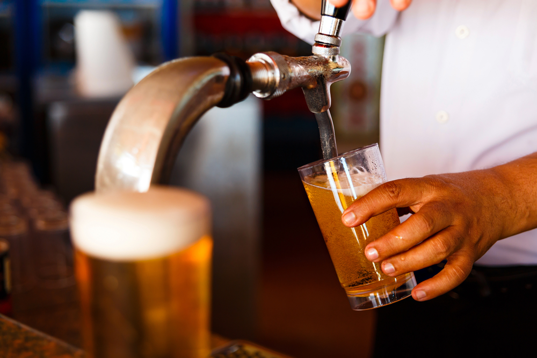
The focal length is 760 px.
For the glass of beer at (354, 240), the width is 6.3 cm.
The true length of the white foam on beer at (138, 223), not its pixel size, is 7.7 cm.
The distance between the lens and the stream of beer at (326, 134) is 60.6 cm.
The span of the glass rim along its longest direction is 6.9 cm.
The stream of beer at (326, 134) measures 1.1 cm across.
